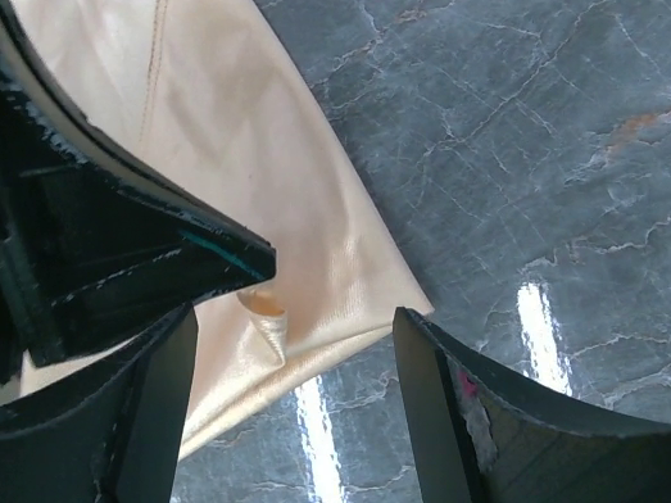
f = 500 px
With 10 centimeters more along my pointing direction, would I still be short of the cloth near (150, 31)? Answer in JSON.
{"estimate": true}
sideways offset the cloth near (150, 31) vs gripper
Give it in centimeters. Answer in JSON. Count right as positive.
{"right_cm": -8.0}
